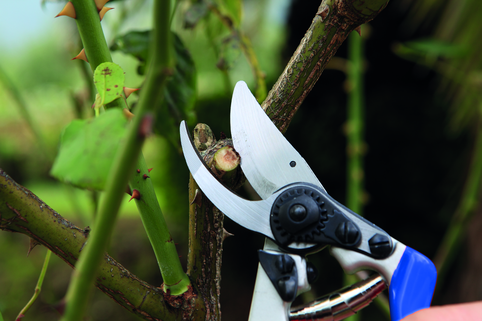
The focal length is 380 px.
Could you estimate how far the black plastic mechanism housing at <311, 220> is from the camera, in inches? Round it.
7

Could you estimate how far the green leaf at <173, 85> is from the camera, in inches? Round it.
10

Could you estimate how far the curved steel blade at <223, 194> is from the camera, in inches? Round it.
7

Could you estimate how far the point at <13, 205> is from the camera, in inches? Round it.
6

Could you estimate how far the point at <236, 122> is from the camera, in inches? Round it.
7

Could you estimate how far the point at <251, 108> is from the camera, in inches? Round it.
7

